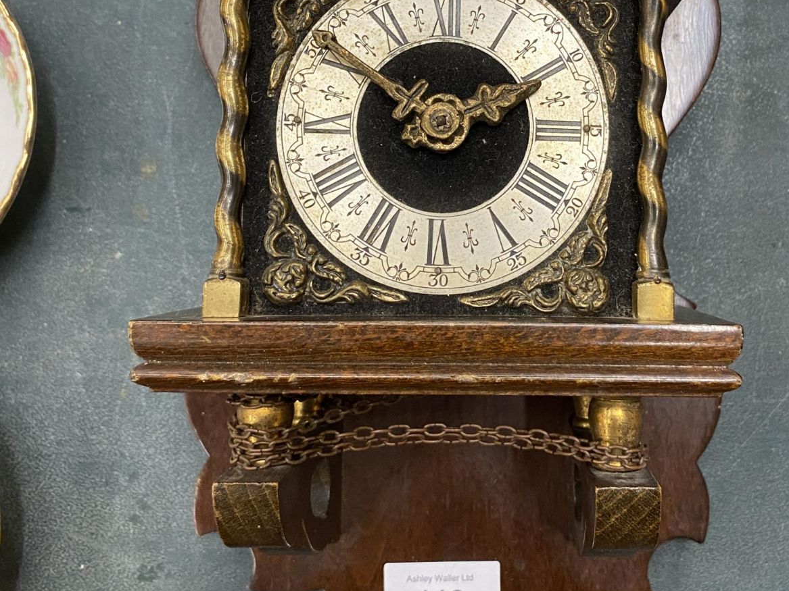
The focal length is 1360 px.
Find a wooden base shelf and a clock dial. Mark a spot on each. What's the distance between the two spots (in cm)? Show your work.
Wooden base shelf: pixel (440, 356), depth ~ 40.7 cm
Clock dial: pixel (464, 109), depth ~ 43.0 cm
Offset across the image ~ 7.5 cm
Depth offset = 43.0 - 40.7 = 2.3 cm
Total distance = sqrt(offset across the image**2 + depth offset**2) = sqrt(7.5**2 + 2.3**2) = 7.8 cm
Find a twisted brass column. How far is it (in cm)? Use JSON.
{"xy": [231, 127], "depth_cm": 42.1}
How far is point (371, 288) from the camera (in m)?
0.424
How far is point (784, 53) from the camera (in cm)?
57.9
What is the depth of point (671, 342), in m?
0.405
